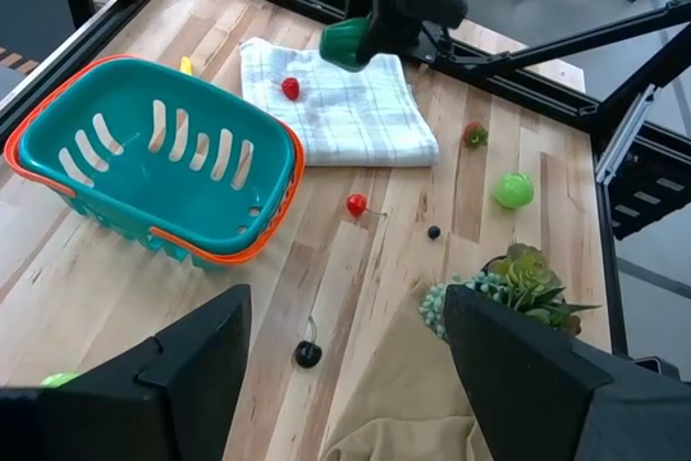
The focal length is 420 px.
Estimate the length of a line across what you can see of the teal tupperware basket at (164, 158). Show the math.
Real size: about 23.7 cm
Opposite edges: (46, 99), (281, 217)
Apparent size = sqrt((281 - 46)^2 + (217 - 99)^2) = 263 px
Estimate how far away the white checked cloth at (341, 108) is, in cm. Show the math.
Real size: about 24.5 cm
Opposite edges: (243, 96), (423, 119)
Apparent size = sqrt((423 - 243)^2 + (119 - 96)^2) = 181 px
Distance = focal length * real size / apparent size = 420 * 24.5 / 181 = 56.9 cm
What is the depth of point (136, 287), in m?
0.401
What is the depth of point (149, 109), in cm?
44.3
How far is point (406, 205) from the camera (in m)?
0.530
